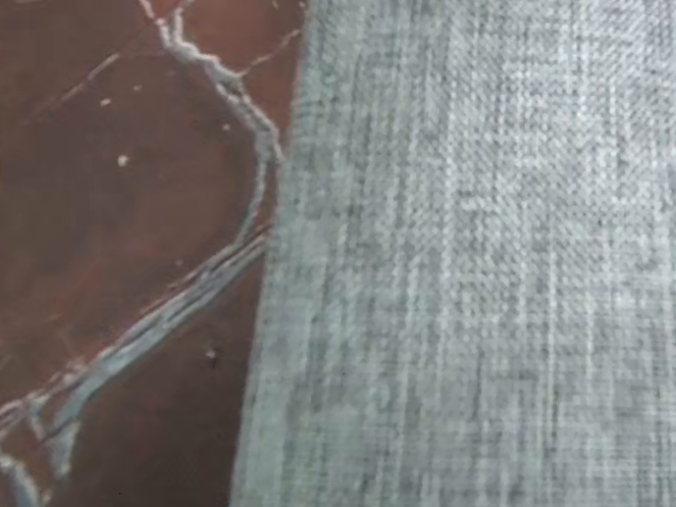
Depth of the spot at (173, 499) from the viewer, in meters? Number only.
0.116
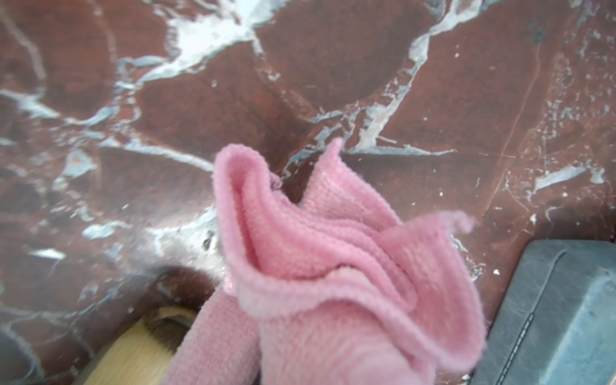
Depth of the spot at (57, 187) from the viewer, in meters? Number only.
0.100
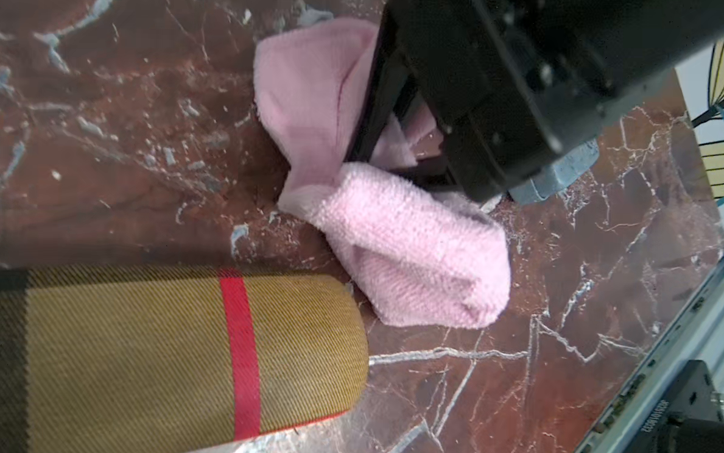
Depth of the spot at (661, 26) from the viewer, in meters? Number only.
0.108
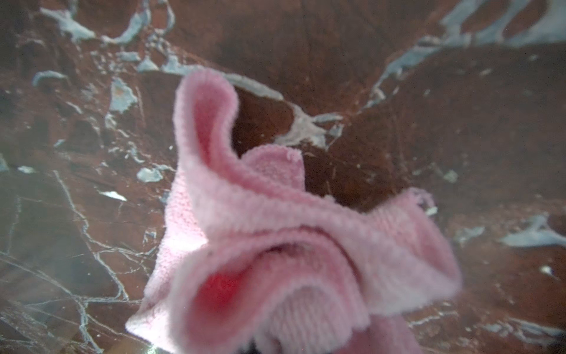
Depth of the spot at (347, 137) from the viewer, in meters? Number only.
0.070
